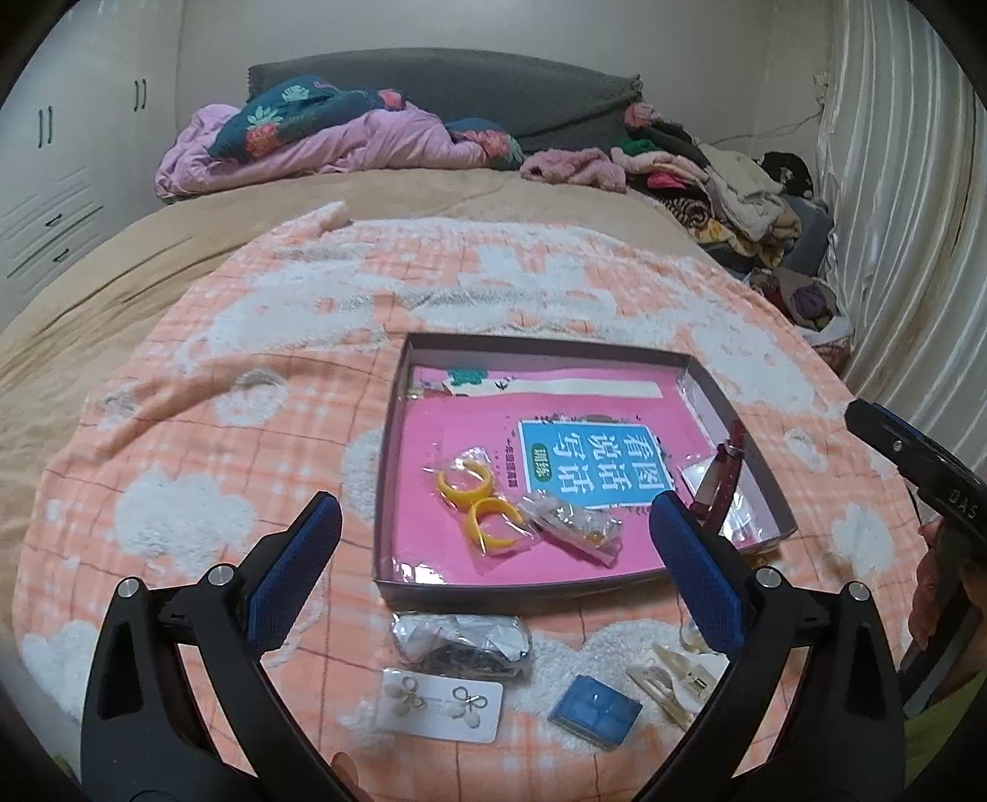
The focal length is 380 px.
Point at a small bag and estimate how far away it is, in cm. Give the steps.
Pixel: (571, 525)
Edges: (561, 541), (580, 506)
Size in pixels = √((580 - 561)² + (541 - 506)²) = 40 px
True size ≈ 2.5 cm
Depth = focal length · true size / size in pixels = 380 · 2.5 / 40 = 23.8 cm
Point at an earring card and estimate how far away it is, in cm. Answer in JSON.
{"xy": [440, 704], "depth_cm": 14.9}
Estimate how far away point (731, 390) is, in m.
0.396
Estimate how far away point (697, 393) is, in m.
0.364
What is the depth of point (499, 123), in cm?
157.2
